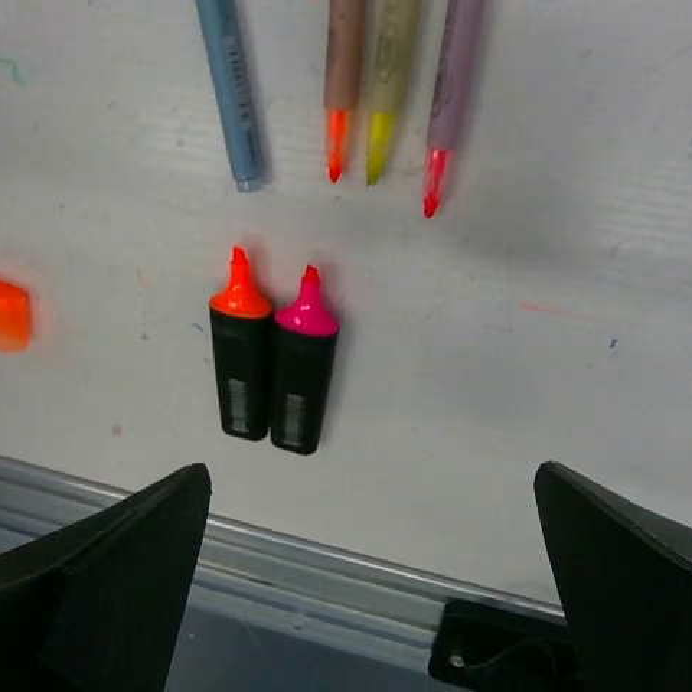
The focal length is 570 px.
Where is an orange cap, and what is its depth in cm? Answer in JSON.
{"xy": [3, 312], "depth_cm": 26.8}
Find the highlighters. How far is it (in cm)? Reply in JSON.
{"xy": [271, 368], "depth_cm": 25.3}
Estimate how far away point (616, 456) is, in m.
0.250
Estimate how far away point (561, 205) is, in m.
0.200
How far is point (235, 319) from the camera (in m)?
0.237
